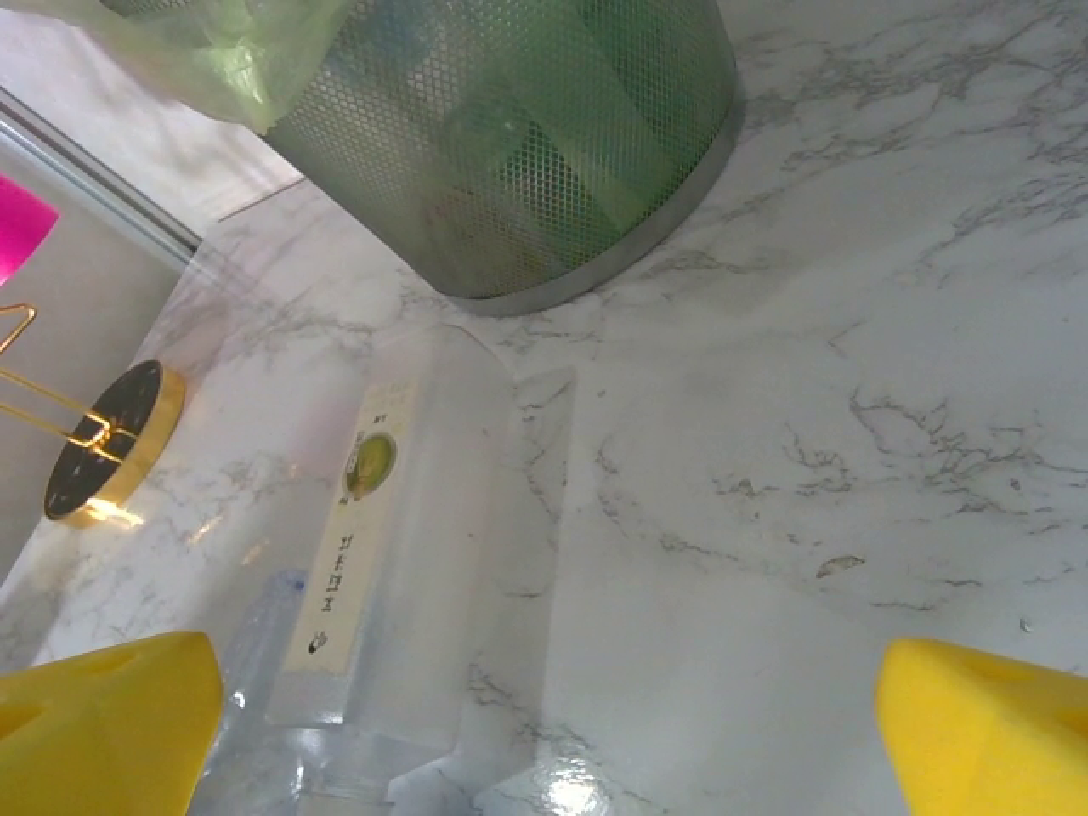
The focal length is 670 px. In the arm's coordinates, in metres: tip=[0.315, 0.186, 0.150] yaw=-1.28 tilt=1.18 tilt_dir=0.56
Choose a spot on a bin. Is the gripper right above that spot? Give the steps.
Bin: at (510, 153)
Spot straight below the gripper: (815, 801)
Offset right in the image ≈ -0.042 m
Offset up in the image ≈ 0.225 m
Image right, in the arm's axes = (cos(yaw), sin(yaw)) = (cos(-1.28), sin(-1.28)) = (0.287, -0.958)
Image up, in the arm's axes = (-sin(yaw), cos(yaw)) = (0.958, 0.287)
Move = offset right × image right + offset up × image up = -0.042 × (0.287, -0.958) + 0.225 × (0.958, 0.287) = (0.203, 0.105) m
Target = tip + move = (0.315, 0.186) + (0.203, 0.105) = (0.518, 0.291) m
Length of the move = √(0.203² + 0.105²) = 0.229 m
Lined up (within 0.02 m)? 0.229 ≥ 0.02, so no
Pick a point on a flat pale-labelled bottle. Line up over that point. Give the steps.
Flat pale-labelled bottle: at (391, 578)
Spot straight below the gripper: (815, 801)
Offset right in the image ≈ -0.122 m
Offset up in the image ≈ 0.075 m
Image right, in the arm's axes = (cos(yaw), sin(yaw)) = (cos(-1.28), sin(-1.28)) = (0.287, -0.958)
Image up, in the arm's axes = (-sin(yaw), cos(yaw)) = (0.958, 0.287)
Move = offset right × image right + offset up × image up = -0.122 × (0.287, -0.958) + 0.075 × (0.958, 0.287) = (0.037, 0.138) m
Target = tip + move = (0.315, 0.186) + (0.037, 0.138) = (0.352, 0.324) m
Length of the move = √(0.037² + 0.138²) = 0.143 m
Lined up to begin with (within 0.02 m)? 0.143 ≥ 0.02, so no
